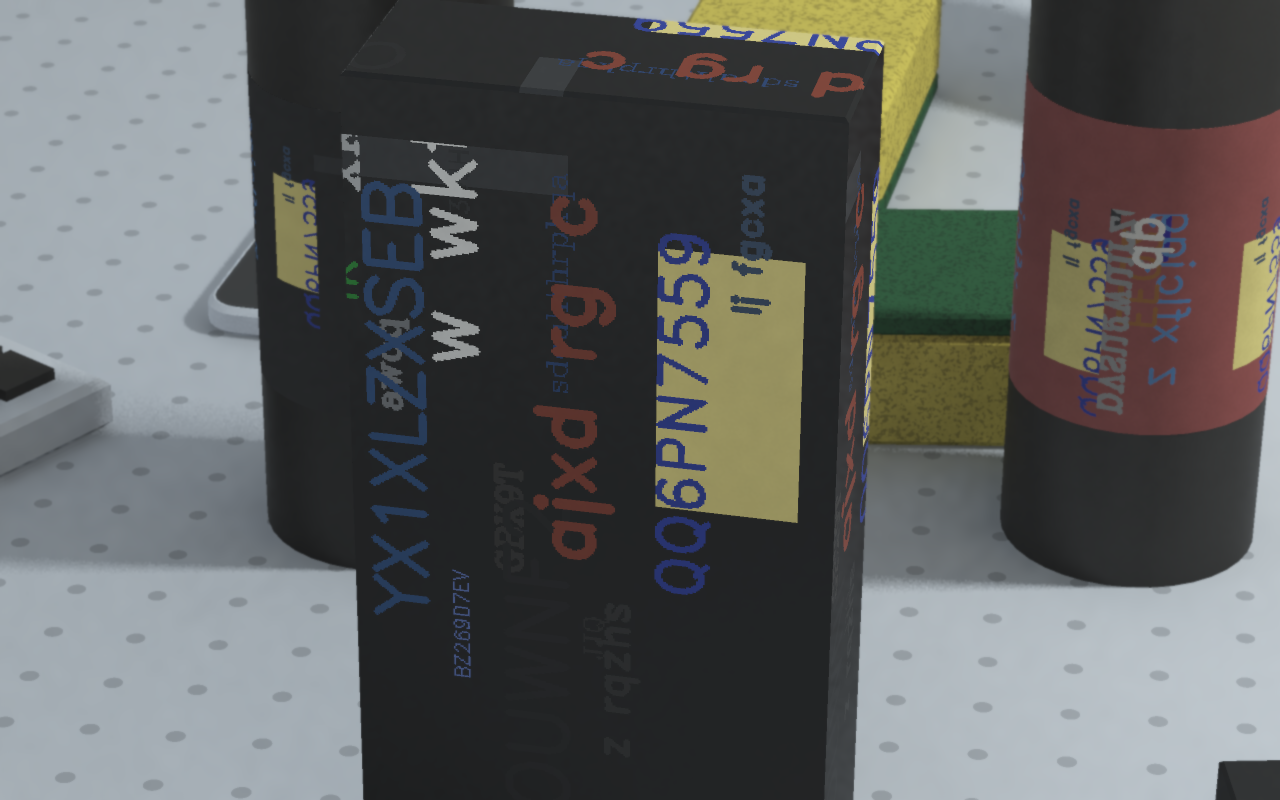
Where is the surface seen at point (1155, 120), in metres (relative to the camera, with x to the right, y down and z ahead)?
(0.112, -0.060, 0.794)

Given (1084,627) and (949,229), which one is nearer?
(1084,627)

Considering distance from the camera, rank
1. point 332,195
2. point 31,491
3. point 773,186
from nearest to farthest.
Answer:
point 773,186 < point 332,195 < point 31,491

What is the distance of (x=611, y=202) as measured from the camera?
639mm

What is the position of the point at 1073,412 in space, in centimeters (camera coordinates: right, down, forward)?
(9.8, 0.3, 83.2)

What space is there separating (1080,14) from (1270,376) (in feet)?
0.598

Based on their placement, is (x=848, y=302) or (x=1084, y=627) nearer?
(x=848, y=302)

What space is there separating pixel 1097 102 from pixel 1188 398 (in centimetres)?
7.4

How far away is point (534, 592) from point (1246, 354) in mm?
221

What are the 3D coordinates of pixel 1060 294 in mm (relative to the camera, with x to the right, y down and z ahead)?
(94, -24, 823)

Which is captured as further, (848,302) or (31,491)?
(31,491)

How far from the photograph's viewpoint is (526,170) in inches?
25.20

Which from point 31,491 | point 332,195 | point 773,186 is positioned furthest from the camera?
point 31,491

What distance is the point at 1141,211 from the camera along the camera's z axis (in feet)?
2.637

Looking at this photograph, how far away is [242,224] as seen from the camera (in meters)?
1.020

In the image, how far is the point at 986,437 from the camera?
2.968 ft

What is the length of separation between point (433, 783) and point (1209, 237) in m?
0.223

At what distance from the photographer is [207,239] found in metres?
1.011

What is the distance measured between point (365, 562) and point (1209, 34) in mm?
227

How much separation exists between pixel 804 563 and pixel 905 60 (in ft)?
1.313

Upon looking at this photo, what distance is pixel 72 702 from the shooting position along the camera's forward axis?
0.800 meters

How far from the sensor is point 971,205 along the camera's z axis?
103.5cm

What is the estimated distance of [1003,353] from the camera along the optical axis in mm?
894
